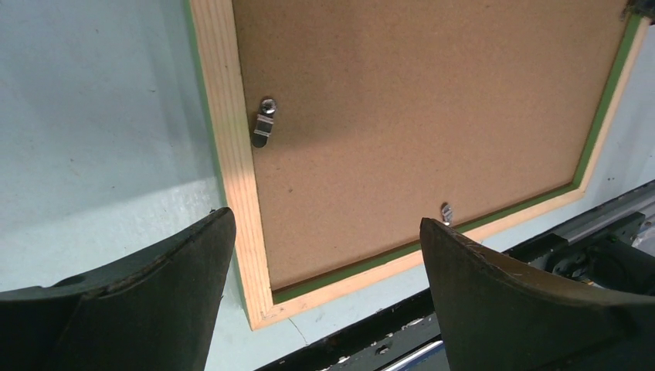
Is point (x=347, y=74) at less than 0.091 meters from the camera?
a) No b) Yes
a) No
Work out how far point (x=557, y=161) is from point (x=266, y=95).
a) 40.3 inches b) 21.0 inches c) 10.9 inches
c) 10.9 inches
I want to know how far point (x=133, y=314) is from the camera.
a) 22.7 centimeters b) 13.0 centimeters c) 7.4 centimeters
c) 7.4 centimeters
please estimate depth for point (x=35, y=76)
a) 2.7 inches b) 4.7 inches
b) 4.7 inches
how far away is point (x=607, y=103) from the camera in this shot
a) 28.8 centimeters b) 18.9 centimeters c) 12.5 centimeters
a) 28.8 centimeters
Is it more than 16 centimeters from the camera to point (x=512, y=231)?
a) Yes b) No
a) Yes
